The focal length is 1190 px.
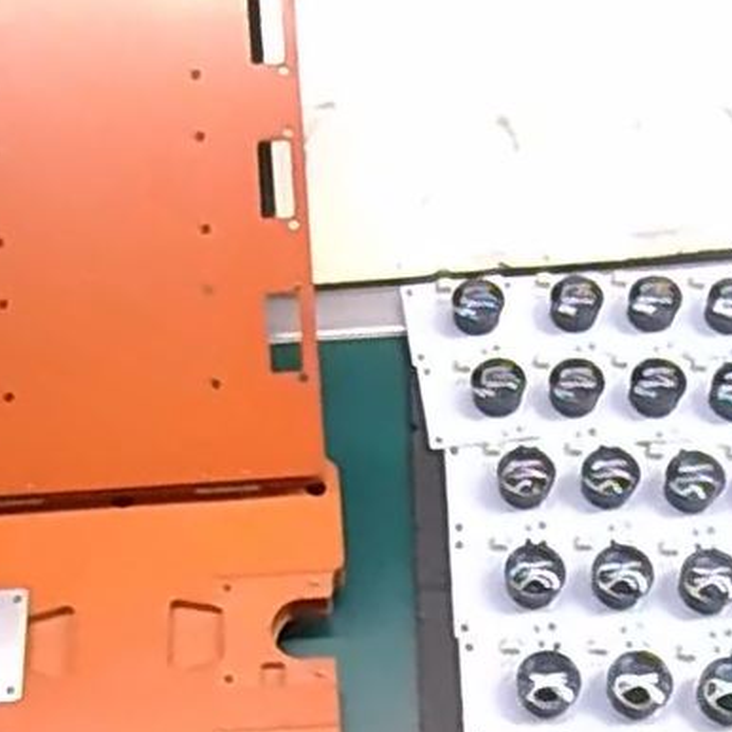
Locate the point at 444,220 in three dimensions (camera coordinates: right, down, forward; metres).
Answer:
(0.037, -0.069, 0.582)

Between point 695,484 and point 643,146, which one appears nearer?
point 695,484

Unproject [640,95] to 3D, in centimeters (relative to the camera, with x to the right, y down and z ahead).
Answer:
(13.6, -13.4, 61.6)

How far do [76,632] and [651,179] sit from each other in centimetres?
34.7

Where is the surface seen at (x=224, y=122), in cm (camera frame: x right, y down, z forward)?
(-5.5, -9.4, 46.7)

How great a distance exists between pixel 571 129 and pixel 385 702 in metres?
0.30

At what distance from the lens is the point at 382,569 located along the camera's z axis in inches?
19.11

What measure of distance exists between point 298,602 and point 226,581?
2.9 cm

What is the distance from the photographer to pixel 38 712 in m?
0.42

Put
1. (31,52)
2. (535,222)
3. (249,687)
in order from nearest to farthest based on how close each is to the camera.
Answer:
(249,687) < (31,52) < (535,222)

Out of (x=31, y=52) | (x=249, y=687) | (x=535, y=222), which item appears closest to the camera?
(x=249, y=687)

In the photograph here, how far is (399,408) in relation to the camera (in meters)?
0.53

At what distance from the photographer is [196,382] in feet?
1.50

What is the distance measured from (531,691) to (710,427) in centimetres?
14.4

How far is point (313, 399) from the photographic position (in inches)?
18.24

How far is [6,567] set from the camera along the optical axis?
1.474 feet

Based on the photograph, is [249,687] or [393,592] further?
[393,592]

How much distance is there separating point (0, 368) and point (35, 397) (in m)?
0.02

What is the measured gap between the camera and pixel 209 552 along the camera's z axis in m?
0.45

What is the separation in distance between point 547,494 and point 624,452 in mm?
35

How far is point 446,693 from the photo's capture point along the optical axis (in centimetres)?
45.2

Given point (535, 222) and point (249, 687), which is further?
point (535, 222)

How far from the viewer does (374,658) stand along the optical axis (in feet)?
1.52
